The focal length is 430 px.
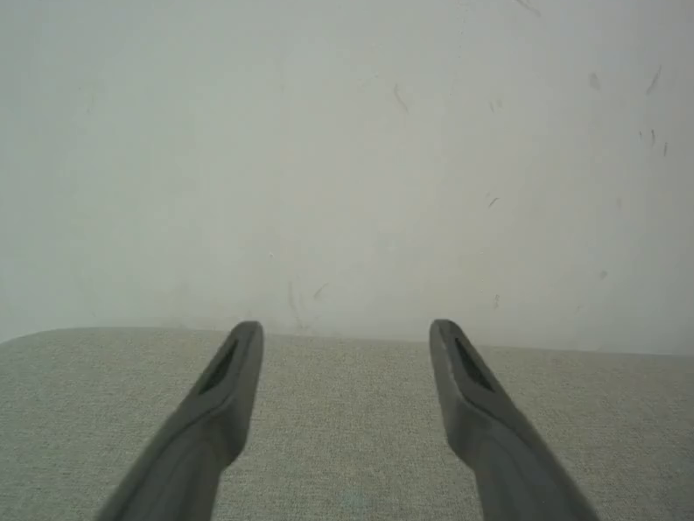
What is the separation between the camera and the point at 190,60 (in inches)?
18.22

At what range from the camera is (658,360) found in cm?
40.5

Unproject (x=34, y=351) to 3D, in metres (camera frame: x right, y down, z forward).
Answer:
(-0.295, 0.086, 0.408)

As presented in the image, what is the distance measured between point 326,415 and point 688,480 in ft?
0.772

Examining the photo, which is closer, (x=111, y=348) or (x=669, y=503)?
(x=669, y=503)

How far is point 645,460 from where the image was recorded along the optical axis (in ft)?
0.879

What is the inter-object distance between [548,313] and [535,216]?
5.36 inches

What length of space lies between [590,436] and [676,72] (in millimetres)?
392

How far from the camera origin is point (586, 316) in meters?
0.548

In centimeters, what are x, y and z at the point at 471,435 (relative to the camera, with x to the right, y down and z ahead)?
(2.3, 3.2, 7.7)

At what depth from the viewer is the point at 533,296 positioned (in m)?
0.542

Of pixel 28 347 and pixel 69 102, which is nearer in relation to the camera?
pixel 28 347

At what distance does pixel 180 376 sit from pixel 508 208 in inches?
15.33

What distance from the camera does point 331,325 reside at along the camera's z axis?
0.576 meters

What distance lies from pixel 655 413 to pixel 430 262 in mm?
280

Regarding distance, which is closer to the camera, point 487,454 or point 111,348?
point 487,454

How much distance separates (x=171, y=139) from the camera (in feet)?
1.625

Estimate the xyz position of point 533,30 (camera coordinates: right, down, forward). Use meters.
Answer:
(0.188, -0.233, 0.428)

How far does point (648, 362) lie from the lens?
39.7 centimetres

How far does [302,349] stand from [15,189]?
0.420 meters

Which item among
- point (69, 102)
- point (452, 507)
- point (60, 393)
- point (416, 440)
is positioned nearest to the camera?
point (452, 507)

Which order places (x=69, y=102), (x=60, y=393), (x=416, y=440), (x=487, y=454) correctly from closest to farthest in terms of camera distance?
1. (x=487, y=454)
2. (x=416, y=440)
3. (x=60, y=393)
4. (x=69, y=102)

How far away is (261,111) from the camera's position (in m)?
0.478
